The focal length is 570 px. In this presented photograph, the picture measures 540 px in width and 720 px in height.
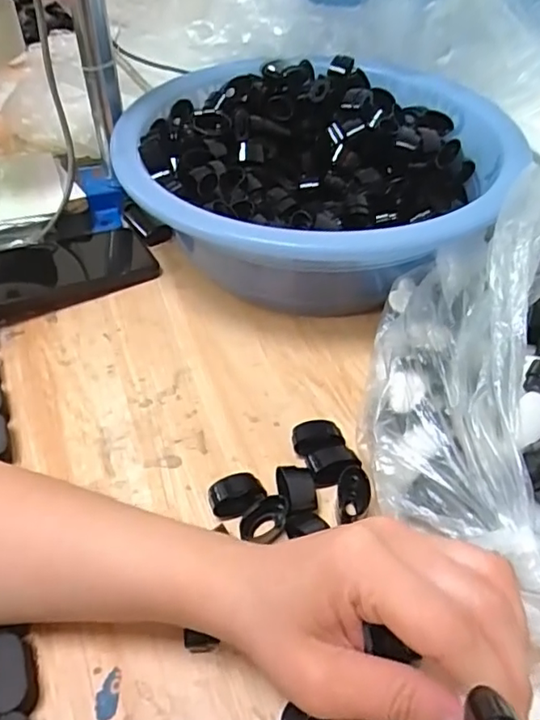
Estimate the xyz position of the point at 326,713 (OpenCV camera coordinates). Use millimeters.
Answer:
(20, 122, 200)

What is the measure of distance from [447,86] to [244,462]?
45.1cm

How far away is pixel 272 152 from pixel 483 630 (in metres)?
0.497

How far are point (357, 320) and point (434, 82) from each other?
294mm

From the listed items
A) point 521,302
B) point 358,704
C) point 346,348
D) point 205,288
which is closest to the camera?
point 358,704

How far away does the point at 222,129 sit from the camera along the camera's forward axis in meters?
0.550

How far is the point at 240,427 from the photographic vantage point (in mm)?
411

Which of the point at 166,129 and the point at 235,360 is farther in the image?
the point at 166,129

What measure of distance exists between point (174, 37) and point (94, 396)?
18.18 inches

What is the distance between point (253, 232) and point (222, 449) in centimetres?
15.0

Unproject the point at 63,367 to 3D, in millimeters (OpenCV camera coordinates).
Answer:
(-162, 6, 450)

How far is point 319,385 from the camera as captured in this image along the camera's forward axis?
44.3 cm

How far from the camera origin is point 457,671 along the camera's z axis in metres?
0.181

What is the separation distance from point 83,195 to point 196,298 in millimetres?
176

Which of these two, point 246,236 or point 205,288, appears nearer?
point 246,236

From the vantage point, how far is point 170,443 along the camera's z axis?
0.398 m

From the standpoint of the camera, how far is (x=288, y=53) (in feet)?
2.154

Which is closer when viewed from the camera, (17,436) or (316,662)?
(316,662)

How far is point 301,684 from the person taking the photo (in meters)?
0.205

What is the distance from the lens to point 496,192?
1.427ft

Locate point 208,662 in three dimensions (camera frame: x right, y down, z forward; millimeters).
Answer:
(-32, 157, 301)

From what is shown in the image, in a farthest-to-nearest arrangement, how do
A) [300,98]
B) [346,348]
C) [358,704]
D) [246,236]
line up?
[300,98], [346,348], [246,236], [358,704]

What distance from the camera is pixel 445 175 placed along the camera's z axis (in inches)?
20.86
